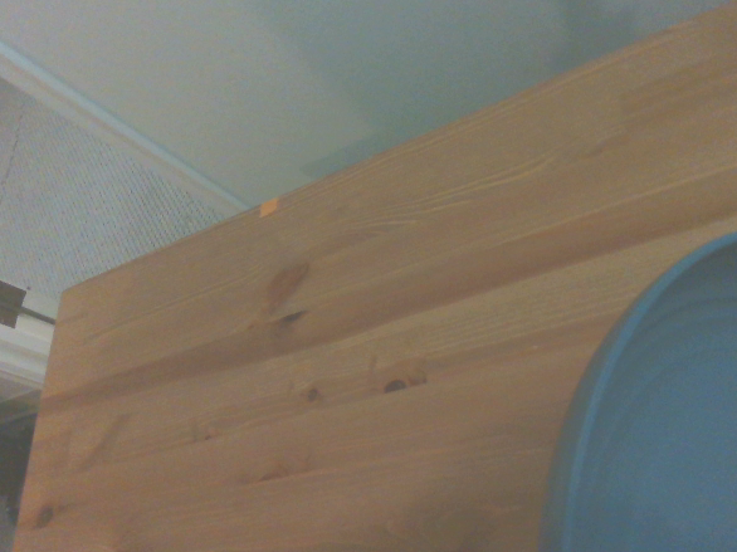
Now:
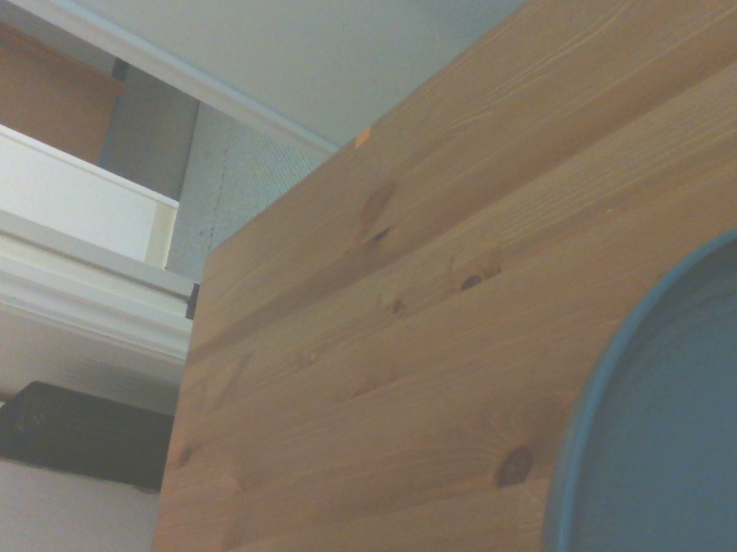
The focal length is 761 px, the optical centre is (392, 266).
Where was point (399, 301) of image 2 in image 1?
[314, 389]
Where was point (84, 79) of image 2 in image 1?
out of view
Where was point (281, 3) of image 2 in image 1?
[163, 33]
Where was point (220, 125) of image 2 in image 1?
[14, 88]
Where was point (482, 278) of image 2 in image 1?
[407, 384]
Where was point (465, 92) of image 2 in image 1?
[386, 193]
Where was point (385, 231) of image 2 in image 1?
[297, 314]
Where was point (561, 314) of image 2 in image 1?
[488, 435]
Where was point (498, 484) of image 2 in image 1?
out of view
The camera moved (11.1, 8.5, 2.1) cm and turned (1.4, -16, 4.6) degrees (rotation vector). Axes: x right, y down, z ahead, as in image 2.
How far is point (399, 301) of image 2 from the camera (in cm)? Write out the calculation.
Same point in image 1: (314, 389)
Lens distortion: small
With the camera's turn undone = (314, 389) rotated by (-1.4, 16, -4.6) degrees = (539, 407)
Shift in x = 539 - 399 = 140 px
Pixels from centre = 539 - 392 = 147 px
Depth = (focal length * move right - pixels from centre * move ahead) / shift = (761 * 11.1 - 147 * 2.1) / 140 = (8447.1 - 308.7) / 140 = 8138.4 / 140 = 58.1 cm
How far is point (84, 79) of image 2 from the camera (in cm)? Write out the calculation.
Same point in image 1: out of view, so can't triangulate
Estimated depth ~ 501.0 cm
